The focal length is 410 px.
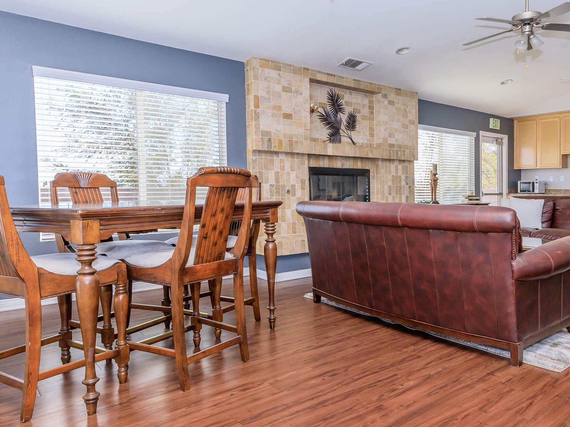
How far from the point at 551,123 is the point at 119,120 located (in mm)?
7418

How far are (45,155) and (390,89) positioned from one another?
4308 mm

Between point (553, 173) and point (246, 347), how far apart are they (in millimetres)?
7733

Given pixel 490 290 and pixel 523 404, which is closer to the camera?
pixel 523 404

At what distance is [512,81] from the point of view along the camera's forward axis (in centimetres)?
598

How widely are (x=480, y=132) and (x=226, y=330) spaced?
21.9 feet

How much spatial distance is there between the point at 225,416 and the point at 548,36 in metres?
5.08

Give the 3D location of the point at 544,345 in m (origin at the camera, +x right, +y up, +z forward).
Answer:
(1.63, -0.83, 2.43)

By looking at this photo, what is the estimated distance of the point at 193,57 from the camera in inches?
179

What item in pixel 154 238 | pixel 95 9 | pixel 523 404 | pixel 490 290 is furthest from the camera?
pixel 154 238

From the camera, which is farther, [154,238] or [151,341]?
[154,238]

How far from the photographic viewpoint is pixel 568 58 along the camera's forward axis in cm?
528

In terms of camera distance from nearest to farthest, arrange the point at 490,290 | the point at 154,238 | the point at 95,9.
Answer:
the point at 490,290
the point at 95,9
the point at 154,238

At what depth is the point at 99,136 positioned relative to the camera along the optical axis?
4086 mm

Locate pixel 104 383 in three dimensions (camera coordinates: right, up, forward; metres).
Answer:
(-0.94, -0.89, 2.28)

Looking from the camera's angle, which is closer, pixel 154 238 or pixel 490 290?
pixel 490 290

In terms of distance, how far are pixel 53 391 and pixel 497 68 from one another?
5.96 m

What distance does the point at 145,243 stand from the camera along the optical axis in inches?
103

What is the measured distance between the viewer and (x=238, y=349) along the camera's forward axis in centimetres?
269

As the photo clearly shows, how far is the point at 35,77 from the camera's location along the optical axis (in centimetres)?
380

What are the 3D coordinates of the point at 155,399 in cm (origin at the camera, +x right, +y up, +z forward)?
(-61, -90, 206)

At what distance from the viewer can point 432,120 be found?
6680 mm

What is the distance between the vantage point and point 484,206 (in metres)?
2.05
